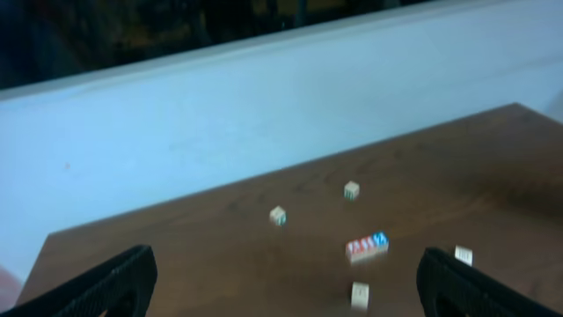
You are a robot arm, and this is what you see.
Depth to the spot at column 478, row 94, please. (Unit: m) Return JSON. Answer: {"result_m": 0.983}
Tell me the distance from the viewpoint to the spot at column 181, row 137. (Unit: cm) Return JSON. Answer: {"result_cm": 79.8}
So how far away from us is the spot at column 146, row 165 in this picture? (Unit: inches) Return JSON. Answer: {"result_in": 32.1}
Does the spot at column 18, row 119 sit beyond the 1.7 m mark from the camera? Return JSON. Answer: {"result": false}
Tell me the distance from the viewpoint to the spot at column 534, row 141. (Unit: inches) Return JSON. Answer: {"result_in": 33.8}
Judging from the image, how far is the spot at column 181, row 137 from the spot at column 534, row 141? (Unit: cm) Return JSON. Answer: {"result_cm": 104.8}
